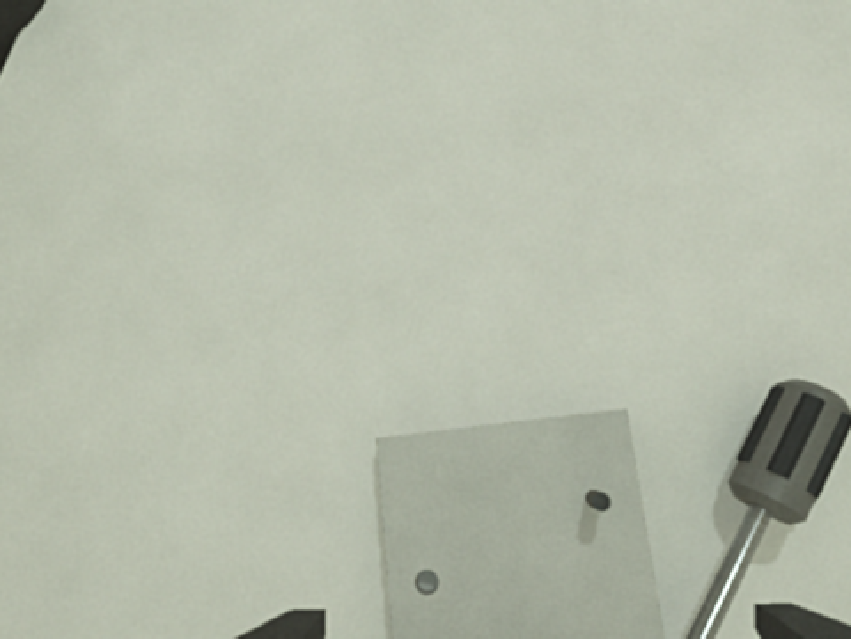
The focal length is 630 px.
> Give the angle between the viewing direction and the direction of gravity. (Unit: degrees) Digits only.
13
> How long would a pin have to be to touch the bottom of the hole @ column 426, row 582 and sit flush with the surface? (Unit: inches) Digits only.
0.3
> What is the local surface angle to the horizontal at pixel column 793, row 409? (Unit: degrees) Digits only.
53
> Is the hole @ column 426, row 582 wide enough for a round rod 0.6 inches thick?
No
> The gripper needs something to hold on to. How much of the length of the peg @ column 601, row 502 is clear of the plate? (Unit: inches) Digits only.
0.6
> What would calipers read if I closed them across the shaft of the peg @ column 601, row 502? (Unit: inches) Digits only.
0.2
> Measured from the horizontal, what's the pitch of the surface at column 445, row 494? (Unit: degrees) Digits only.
0
